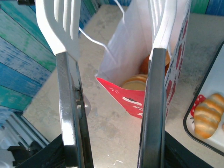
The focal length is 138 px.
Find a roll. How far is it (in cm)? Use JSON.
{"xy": [206, 115], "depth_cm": 34.6}
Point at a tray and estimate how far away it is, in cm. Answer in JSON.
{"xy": [215, 78], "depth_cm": 40.7}
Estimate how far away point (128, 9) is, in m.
0.283
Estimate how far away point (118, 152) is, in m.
0.418
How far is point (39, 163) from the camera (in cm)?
5.4
